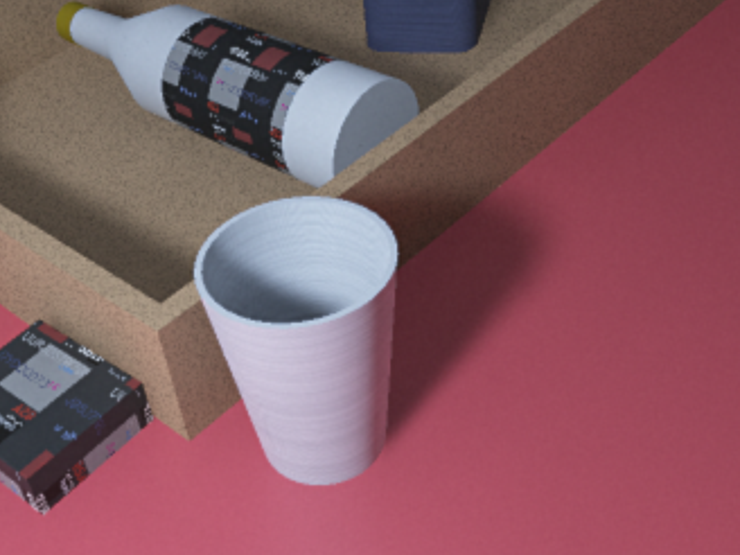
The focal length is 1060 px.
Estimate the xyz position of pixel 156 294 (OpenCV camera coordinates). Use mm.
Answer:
(-121, 10, 595)

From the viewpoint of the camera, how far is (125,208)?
660 millimetres

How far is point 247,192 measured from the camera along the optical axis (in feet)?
2.170

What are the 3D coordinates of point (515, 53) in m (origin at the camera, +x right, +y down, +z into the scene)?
(0.081, -0.127, 0.617)

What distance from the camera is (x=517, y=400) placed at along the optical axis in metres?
0.519

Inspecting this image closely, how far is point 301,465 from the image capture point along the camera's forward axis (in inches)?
18.81

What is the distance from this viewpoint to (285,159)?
24.61 inches

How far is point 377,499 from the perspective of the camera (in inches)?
18.88

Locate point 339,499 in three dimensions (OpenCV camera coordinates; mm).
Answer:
(-14, 101, 481)

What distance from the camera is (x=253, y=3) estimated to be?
33.81 inches

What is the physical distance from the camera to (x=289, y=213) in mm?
470

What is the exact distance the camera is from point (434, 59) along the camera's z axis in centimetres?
76.3

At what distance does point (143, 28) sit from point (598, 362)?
36.5 centimetres
